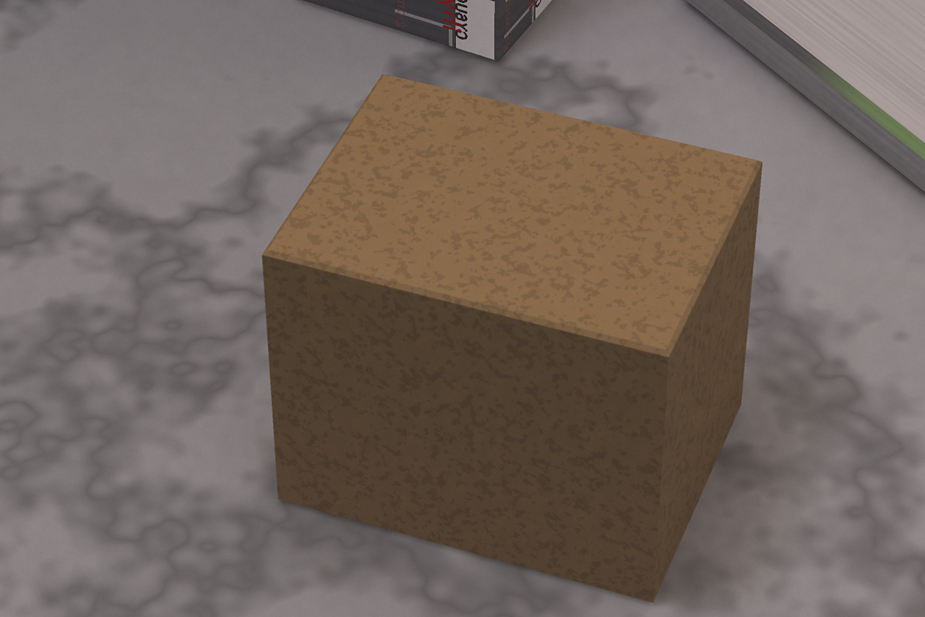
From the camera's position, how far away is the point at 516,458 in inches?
20.04

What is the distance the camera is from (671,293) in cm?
49.0

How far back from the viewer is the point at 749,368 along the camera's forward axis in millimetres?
569

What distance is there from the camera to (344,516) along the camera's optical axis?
0.537m

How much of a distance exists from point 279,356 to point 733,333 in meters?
0.087

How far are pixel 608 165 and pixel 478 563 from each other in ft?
0.260

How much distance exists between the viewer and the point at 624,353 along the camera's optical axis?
0.482 meters

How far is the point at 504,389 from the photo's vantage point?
49.9cm

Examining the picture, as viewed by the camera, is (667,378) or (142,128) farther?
(142,128)

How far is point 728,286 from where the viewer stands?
0.516 meters

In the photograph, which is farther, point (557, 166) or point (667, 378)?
point (557, 166)

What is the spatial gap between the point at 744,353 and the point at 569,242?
0.212 feet

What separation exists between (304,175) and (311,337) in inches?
4.45

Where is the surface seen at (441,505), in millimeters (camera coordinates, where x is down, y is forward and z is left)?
(37, 525, 4)

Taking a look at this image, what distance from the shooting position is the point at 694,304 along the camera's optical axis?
48.9 cm

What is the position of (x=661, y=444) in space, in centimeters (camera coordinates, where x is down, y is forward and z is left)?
(2.4, 49.3, -3.5)
